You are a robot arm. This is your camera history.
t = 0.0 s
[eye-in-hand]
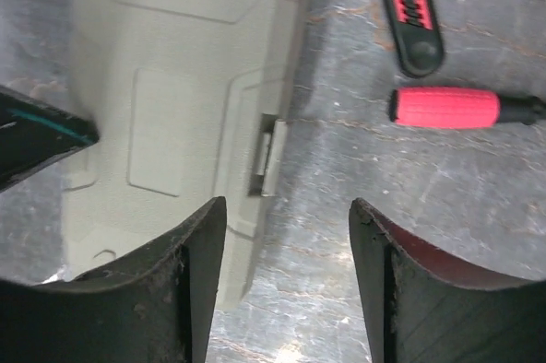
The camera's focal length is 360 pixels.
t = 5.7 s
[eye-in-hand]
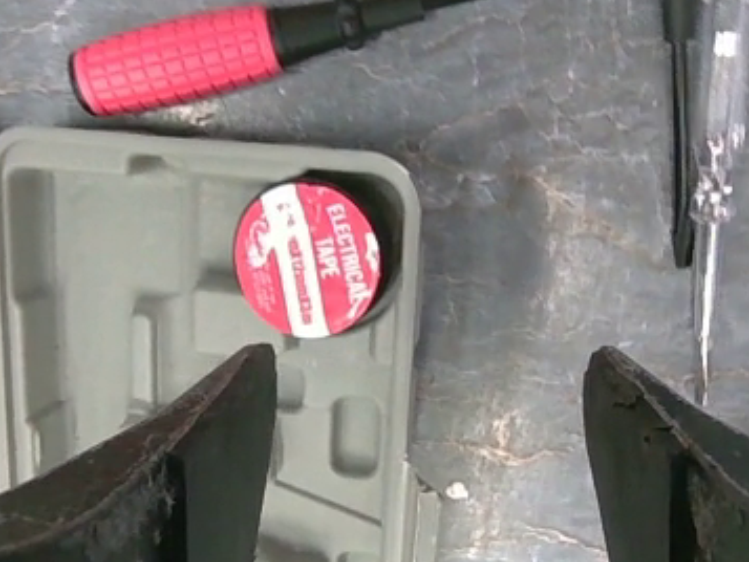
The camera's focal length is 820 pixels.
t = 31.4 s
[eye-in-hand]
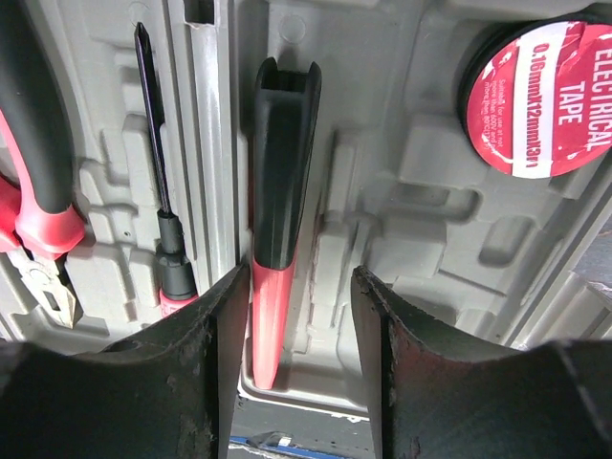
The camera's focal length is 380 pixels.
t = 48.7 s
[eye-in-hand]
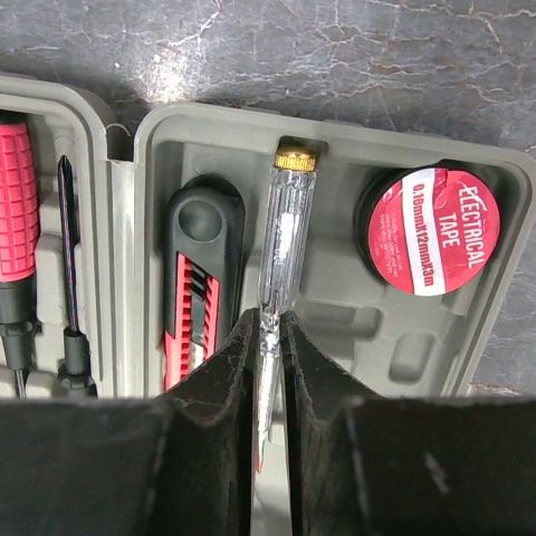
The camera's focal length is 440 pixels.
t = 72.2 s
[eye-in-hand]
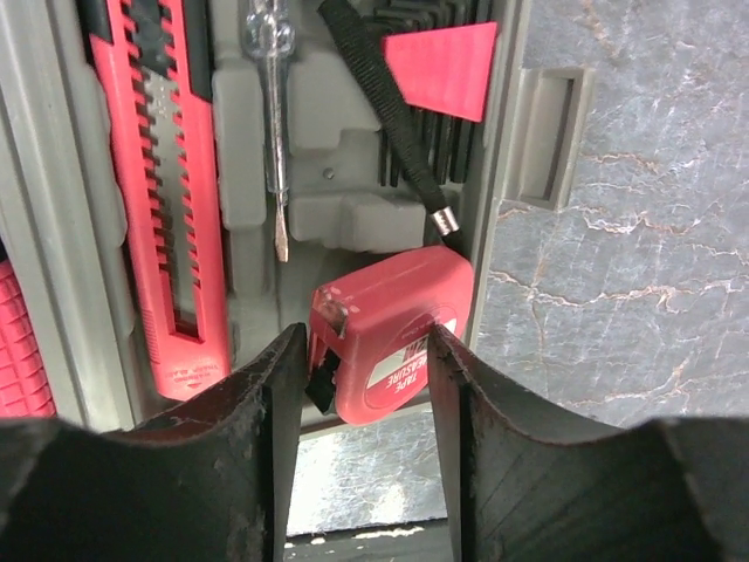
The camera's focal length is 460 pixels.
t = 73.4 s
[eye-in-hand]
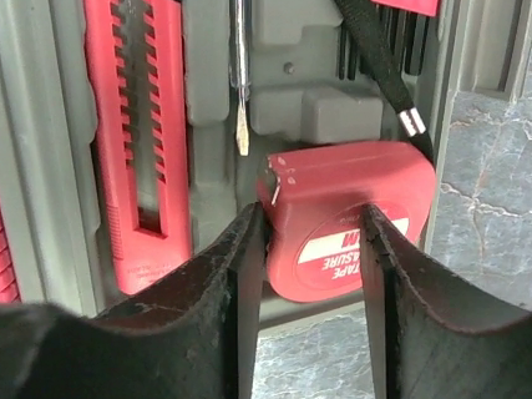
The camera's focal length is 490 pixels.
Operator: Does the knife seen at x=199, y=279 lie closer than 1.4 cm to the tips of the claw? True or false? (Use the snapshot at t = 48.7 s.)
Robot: False.
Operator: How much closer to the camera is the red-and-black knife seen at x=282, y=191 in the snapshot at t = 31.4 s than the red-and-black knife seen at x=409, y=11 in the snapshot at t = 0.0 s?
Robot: 7 cm.
